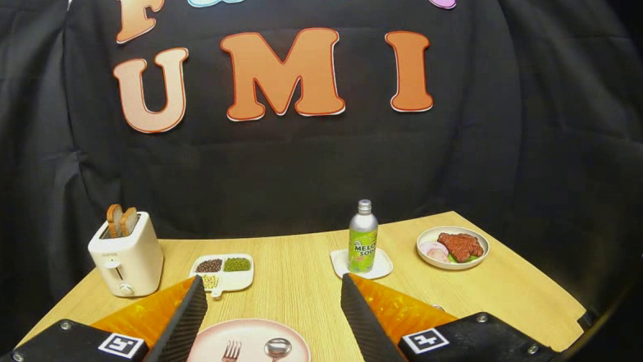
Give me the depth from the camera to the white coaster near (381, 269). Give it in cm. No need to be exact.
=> Estimated at 59 centimetres.
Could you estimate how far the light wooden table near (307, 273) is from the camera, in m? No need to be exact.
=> Looks like 0.60 metres.
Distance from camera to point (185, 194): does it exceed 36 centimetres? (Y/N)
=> Y
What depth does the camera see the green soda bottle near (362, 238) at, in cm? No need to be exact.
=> Roughly 54 centimetres.
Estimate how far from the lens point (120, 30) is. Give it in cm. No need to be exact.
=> I'd say 61 centimetres.
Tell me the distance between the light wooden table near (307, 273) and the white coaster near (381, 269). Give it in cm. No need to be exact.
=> Looks like 18 centimetres.
